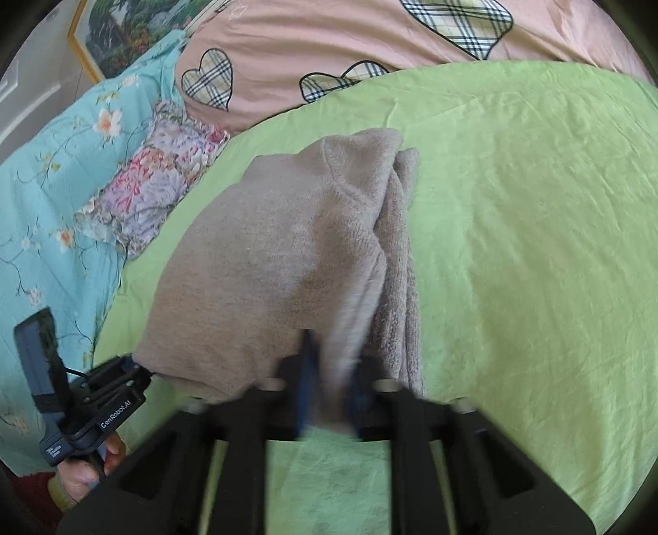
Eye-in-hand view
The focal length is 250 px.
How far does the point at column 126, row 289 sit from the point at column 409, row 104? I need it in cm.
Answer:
63.5 centimeters.
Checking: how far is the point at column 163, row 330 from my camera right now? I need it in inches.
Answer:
6.9 inches.
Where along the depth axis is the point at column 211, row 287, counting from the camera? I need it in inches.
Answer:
6.9 inches.
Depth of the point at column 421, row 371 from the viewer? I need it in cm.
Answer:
13.2 centimeters.
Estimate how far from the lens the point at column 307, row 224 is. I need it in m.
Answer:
0.172 meters.
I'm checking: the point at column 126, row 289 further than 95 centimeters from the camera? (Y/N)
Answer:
N.
